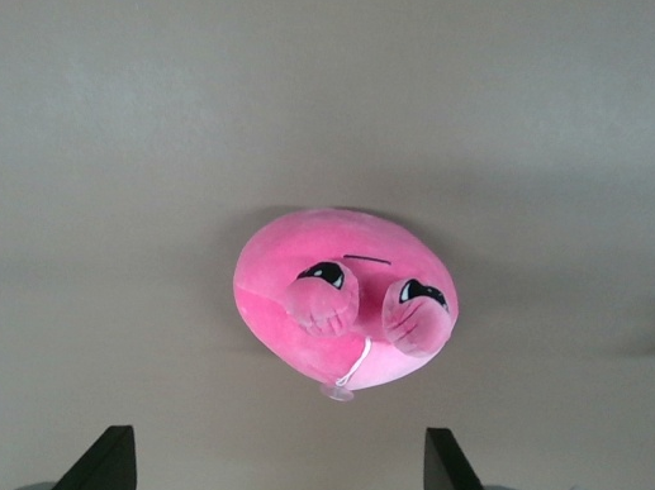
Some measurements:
I need the distance from the fingertips to the pink toy at (341, 291). -> 15.5 centimetres
